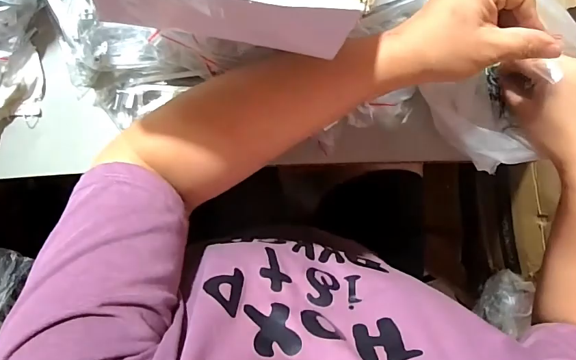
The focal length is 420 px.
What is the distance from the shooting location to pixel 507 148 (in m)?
0.314

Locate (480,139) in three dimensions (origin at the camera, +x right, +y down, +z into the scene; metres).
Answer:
(0.152, -0.034, 0.310)

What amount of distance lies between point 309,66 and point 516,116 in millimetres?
192

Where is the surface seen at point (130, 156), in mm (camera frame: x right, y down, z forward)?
(-108, -16, 274)

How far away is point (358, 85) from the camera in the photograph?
270mm

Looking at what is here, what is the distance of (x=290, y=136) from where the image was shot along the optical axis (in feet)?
0.957

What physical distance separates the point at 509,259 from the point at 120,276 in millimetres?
630

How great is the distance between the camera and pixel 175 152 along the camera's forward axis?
0.273m

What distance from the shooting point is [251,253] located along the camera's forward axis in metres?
0.312

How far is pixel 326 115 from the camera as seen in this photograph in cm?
28.4

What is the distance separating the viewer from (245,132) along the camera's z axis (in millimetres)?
278

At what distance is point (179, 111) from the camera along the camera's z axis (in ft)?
0.900

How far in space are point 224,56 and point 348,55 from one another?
0.329 feet

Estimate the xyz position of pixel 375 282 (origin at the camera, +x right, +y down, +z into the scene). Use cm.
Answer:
(6.9, 8.1, 32.4)

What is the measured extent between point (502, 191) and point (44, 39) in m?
0.676

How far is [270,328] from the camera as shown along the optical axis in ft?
0.858
